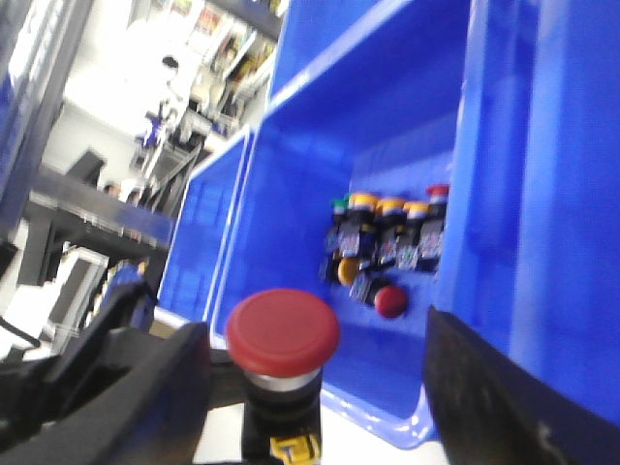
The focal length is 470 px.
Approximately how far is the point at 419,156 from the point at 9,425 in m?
0.476

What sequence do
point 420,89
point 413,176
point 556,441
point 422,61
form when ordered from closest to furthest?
point 556,441 → point 422,61 → point 420,89 → point 413,176

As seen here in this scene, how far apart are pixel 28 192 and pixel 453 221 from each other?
92.2 cm

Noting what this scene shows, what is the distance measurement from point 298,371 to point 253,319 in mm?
22

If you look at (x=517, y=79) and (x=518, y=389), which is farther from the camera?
(x=517, y=79)

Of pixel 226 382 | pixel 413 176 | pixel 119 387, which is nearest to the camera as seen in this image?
pixel 119 387

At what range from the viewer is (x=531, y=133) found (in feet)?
0.748

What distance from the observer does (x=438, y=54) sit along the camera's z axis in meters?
0.433

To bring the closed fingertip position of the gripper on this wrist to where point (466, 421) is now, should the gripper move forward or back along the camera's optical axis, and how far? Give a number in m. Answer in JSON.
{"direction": "back", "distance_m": 0.025}

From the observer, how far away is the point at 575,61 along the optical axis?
0.728 feet

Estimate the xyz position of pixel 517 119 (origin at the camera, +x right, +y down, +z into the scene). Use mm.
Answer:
(117, -59, 274)

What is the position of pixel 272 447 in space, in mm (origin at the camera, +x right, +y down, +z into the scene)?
(-14, 75, 159)

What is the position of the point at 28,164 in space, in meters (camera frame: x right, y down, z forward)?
(-0.547, -0.112, 0.919)

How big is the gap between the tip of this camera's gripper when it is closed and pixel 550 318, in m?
0.125

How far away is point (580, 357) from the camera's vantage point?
0.198 m

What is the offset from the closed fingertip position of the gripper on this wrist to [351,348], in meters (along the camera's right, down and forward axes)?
(0.047, 0.129, 0.490)

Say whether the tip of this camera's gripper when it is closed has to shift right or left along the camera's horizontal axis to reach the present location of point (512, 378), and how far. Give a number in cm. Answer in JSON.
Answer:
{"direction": "right", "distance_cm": 3.4}

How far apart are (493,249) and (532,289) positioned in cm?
6.0

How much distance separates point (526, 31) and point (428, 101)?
227 mm

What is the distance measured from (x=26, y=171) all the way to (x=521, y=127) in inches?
36.64

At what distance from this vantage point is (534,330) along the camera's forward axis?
0.197m

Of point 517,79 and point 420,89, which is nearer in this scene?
point 517,79

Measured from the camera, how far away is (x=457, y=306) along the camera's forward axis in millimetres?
249

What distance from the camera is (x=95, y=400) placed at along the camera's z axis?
7.9cm

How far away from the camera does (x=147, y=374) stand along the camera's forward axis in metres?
0.088

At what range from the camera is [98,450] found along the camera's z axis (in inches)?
2.58

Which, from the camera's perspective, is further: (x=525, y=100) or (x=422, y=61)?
(x=422, y=61)
